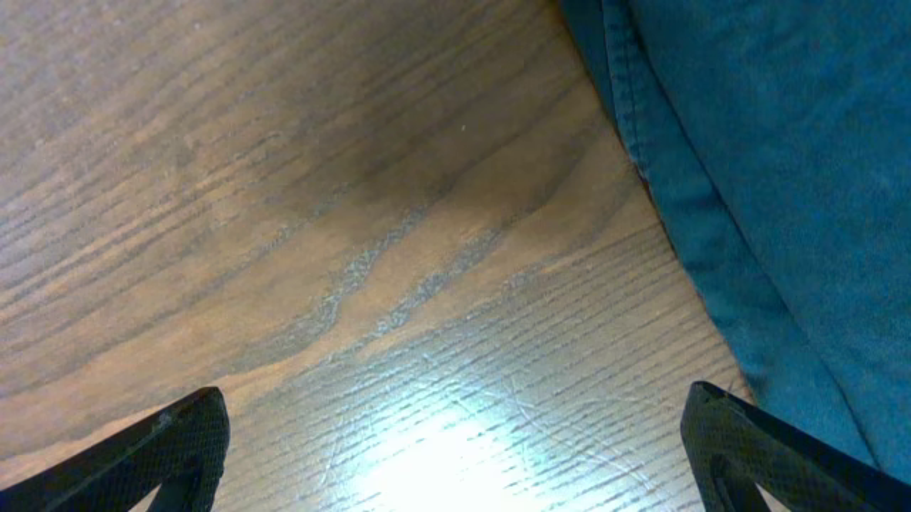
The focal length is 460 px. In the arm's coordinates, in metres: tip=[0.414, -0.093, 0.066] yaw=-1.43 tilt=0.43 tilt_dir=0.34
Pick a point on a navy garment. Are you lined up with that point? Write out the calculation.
Navy garment: at (755, 87)
Going straight down, the gripper lands at: (470, 346)
Gap right in the image ≈ 0.095 m
Gap up in the image ≈ 0.091 m
Image right, in the arm's axes = (cos(yaw), sin(yaw)) = (cos(-1.43), sin(-1.43)) = (0.140, -0.990)
Image up, in the arm's axes = (-sin(yaw), cos(yaw)) = (0.990, 0.140)
Move = gap right × image right + gap up × image up = 0.095 × (0.140, -0.990) + 0.091 × (0.990, 0.140) = (0.103, -0.081) m
New position = tip + move = (0.414, -0.093) + (0.103, -0.081) = (0.517, -0.174) m
Distance to move = √(0.103² + (-0.081)²) = 0.131 m
Lined up (within 0.02 m)? 0.131 ≥ 0.02, so no
